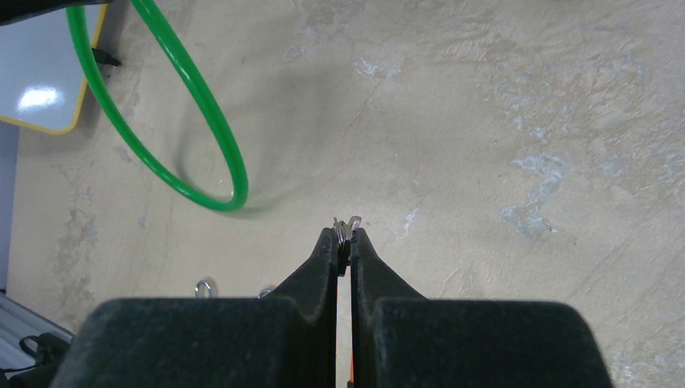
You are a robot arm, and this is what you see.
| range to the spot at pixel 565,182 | 9.1 in |
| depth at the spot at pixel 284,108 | 13.1 in |
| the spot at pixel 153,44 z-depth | 16.6 in |
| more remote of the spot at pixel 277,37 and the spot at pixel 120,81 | the spot at pixel 120,81 |
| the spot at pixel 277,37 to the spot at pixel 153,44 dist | 7.5 in |
